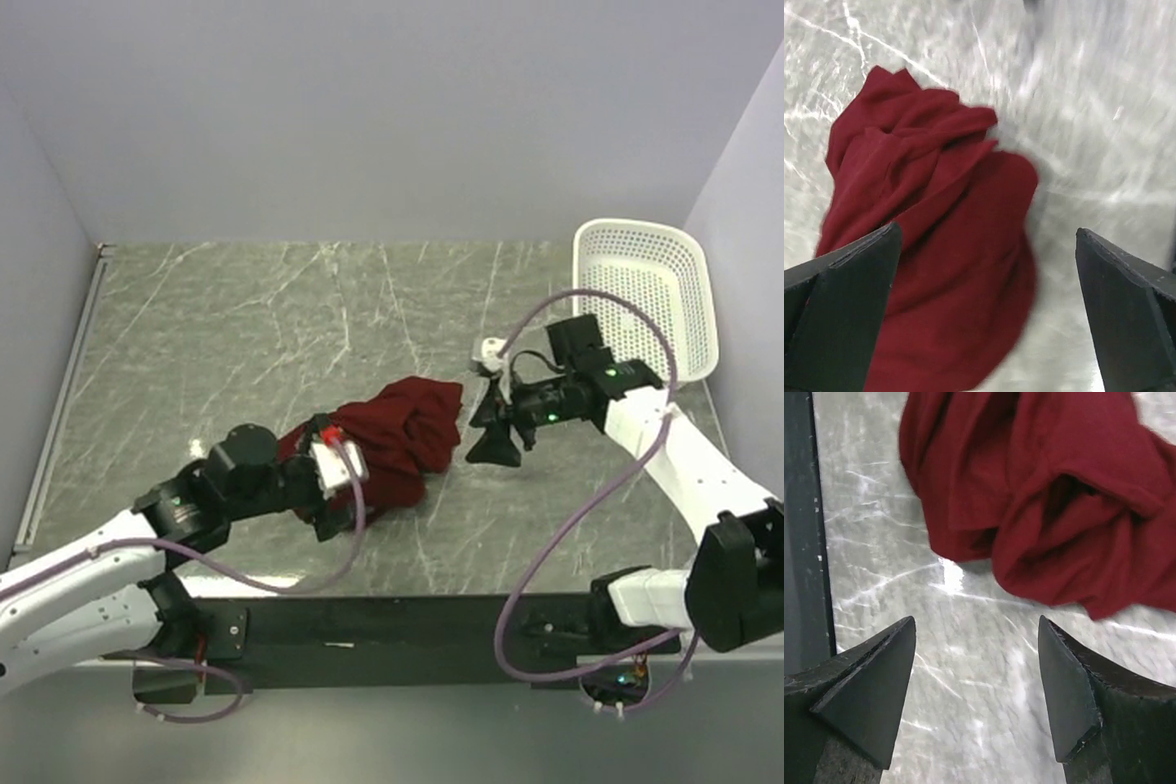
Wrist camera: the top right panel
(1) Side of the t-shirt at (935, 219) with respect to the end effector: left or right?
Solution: left
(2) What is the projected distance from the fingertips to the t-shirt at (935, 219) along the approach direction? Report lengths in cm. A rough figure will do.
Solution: 5 centimetres
